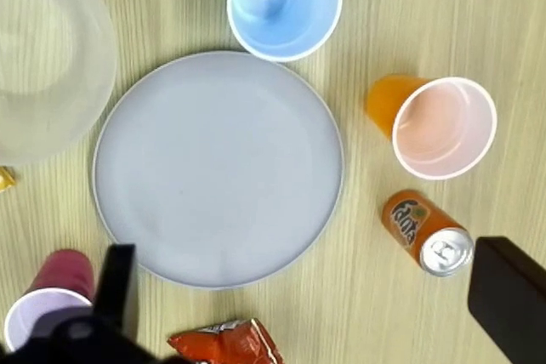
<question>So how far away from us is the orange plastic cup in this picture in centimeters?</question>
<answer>61.0</answer>
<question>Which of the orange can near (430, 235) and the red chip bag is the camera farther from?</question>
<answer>red chip bag</answer>
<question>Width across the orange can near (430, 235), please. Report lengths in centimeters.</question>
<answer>5.6</answer>
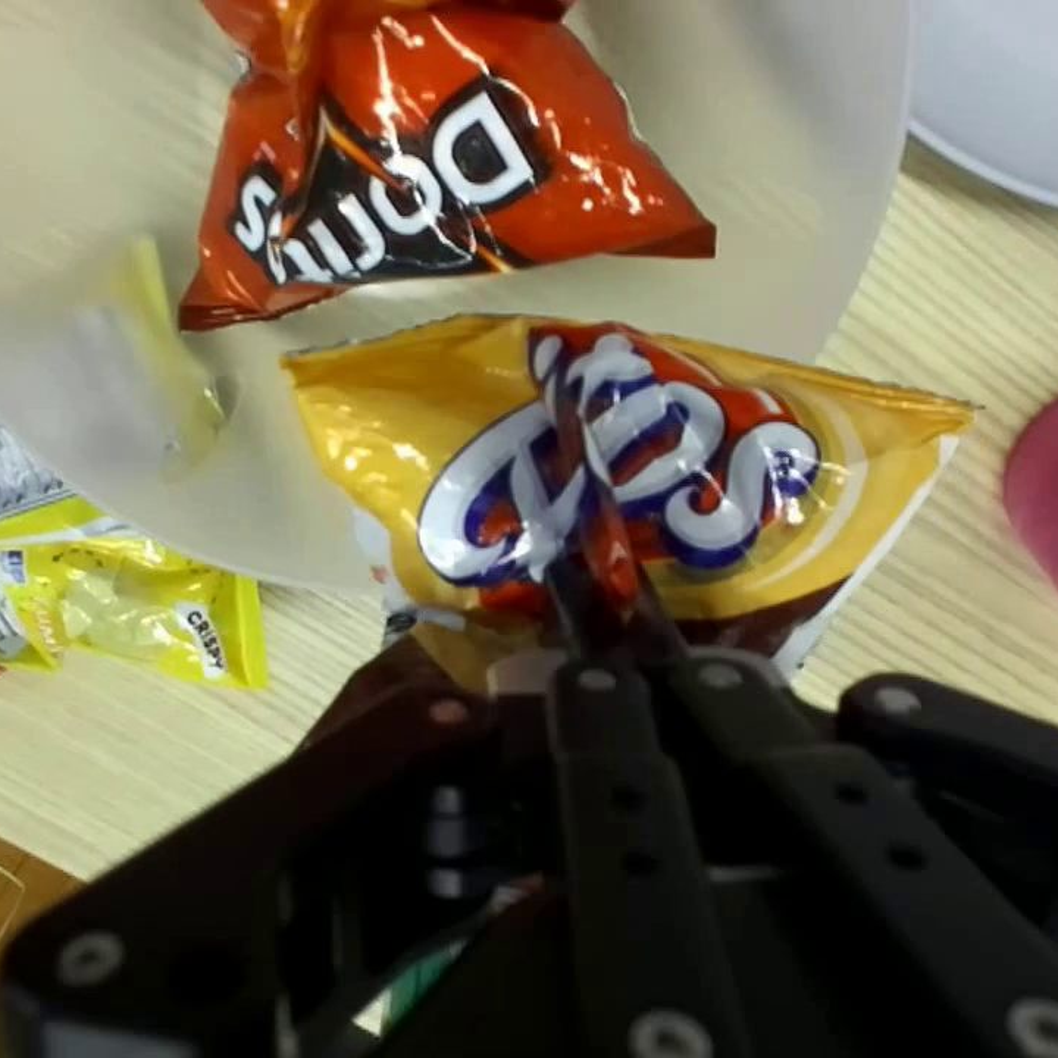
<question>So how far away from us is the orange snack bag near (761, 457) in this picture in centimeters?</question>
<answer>15.0</answer>
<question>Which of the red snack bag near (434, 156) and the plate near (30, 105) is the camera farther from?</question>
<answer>plate</answer>
